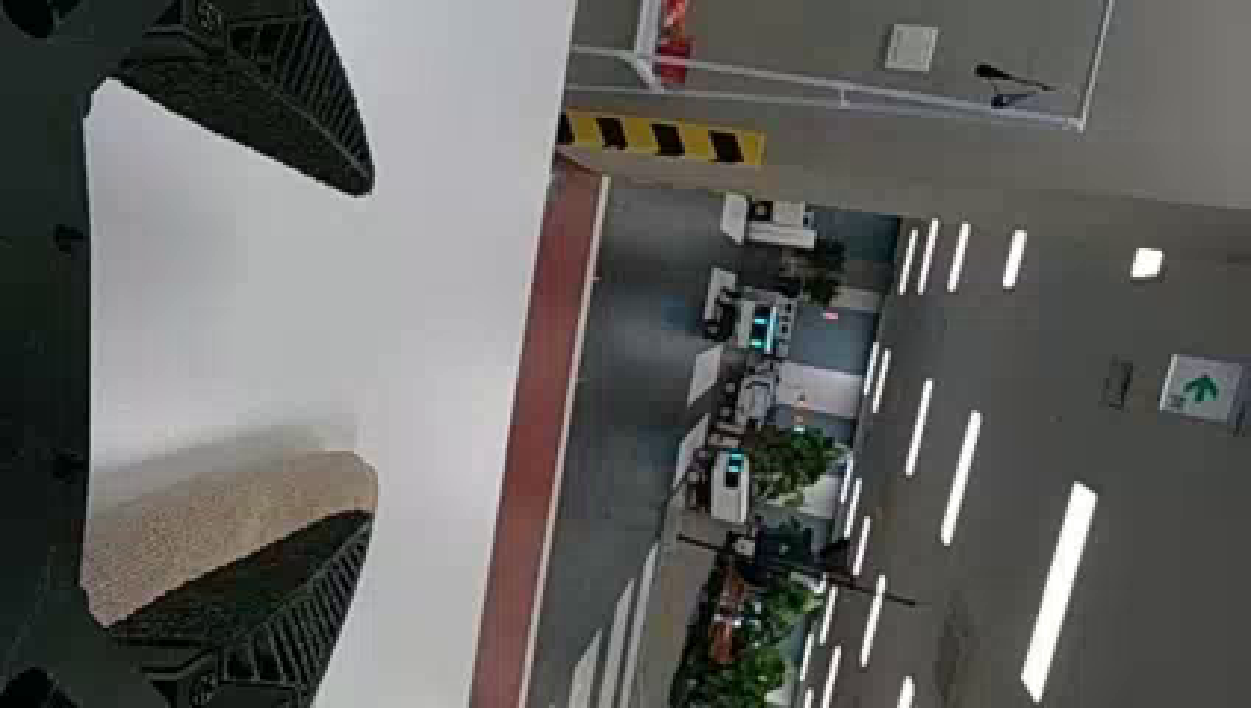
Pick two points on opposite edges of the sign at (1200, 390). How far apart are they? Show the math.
Physical size ≈ 22.6 cm
Opposite edges: (1195, 417), (1207, 360)
Size in the image = √((1207 − 1195)² + (417 − 360)²) = 58 px
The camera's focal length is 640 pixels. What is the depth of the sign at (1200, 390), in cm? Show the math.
Depth = focal length × physical size / size in the image = 640 × 22.6 / 58 = 249.4 cm
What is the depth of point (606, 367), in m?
3.76
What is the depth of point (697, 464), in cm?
784.8
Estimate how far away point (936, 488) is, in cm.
678.1
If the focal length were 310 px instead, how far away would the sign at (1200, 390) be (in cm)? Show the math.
Depth = focal length × physical size / size in the image = 310 × 22.6 / 58 = 120.8 cm
